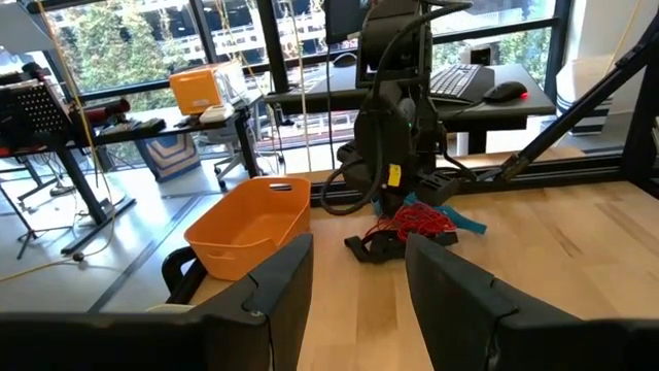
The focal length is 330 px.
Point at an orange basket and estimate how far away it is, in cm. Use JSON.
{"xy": [257, 217], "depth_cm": 63.2}
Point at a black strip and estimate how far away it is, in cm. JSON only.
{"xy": [136, 264], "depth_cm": 213.1}
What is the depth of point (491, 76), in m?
1.052
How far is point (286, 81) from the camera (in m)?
1.013
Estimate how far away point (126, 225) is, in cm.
263.8
